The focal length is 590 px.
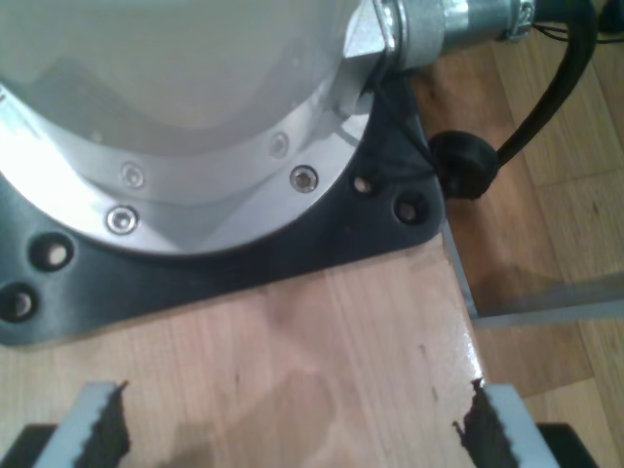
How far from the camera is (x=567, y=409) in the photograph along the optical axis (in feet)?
3.634

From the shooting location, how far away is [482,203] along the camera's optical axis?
3.797 feet

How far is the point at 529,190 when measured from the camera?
3.854 ft

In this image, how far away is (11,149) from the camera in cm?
17.5

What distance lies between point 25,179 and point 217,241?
0.058 m

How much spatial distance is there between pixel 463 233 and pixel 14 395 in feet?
3.401

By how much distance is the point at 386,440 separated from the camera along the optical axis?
0.194 meters

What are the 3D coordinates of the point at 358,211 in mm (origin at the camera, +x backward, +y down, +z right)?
(-203, -9, 15)

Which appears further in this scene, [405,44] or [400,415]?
[400,415]

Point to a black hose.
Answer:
(546, 97)

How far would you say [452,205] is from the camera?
1147 mm

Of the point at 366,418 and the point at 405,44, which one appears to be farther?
the point at 366,418

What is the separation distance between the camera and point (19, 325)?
179 millimetres

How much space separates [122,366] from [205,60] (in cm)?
11.4

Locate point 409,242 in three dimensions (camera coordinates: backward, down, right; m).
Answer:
(-0.204, 0.001, 0.033)

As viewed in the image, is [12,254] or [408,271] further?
[408,271]

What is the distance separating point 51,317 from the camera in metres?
0.181

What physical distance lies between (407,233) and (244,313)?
6.2 cm
